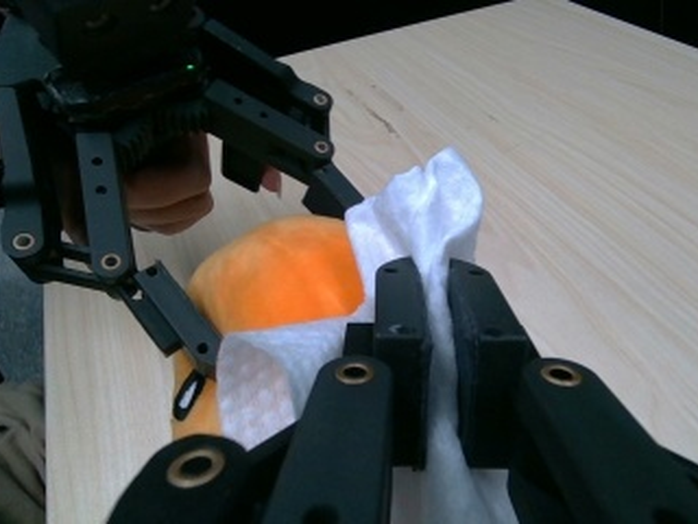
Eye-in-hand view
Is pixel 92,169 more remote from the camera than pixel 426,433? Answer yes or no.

Yes

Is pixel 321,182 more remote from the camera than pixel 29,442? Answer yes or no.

No

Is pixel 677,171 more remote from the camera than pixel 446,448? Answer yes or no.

Yes

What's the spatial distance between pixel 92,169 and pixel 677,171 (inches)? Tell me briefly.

13.8 inches or so.

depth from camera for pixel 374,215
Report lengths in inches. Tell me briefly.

It's roughly 5.9 inches from the lens.

